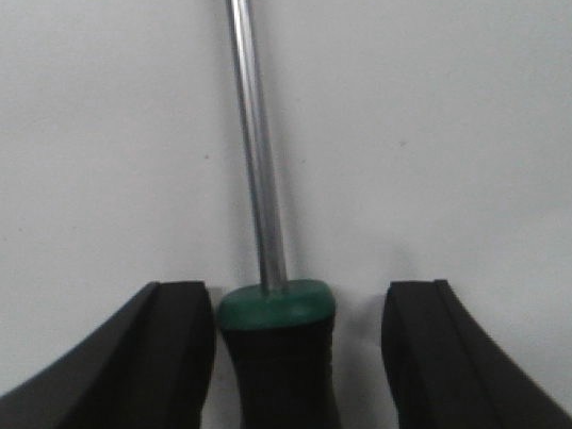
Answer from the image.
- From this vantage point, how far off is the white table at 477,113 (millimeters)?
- 125mm
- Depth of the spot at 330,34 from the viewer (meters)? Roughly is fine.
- 0.12m
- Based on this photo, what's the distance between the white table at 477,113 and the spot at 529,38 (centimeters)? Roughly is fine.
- 2cm
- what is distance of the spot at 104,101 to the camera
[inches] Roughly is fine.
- 5in
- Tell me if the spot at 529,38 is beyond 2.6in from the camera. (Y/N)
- Y
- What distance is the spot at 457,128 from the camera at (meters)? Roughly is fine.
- 0.12m
